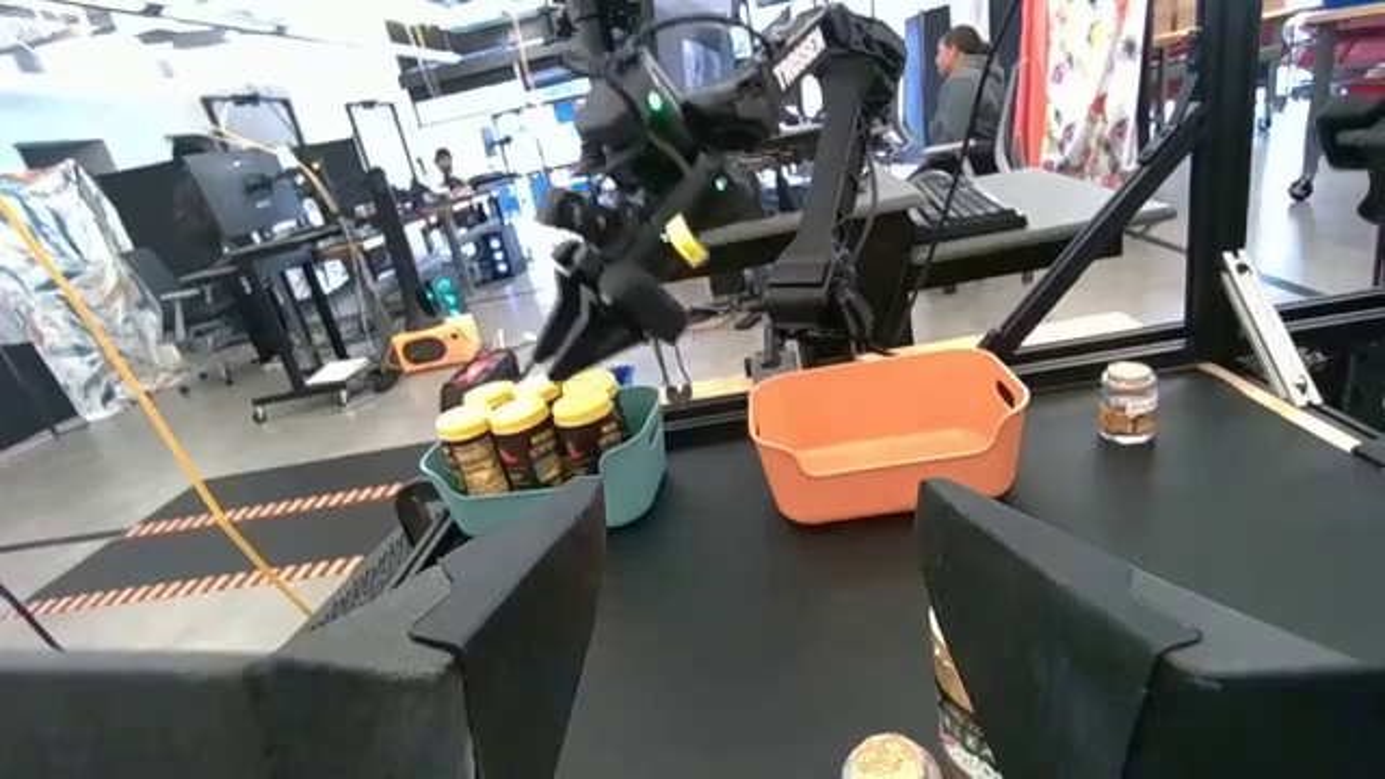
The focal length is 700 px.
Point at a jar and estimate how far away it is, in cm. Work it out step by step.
Position in the image: (1128, 379)
Edges: (1125, 444), (1131, 362)
Apparent size = √((1131 − 1125)² + (444 − 362)²) = 82 px
Physical size ≈ 6.7 cm
Depth = focal length × physical size / apparent size = 700 × 6.7 / 82 = 57.2 cm
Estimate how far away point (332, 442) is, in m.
3.469
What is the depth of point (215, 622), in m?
2.171
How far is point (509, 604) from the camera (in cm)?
7.0
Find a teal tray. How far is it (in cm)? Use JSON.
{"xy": [637, 461], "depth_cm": 59.5}
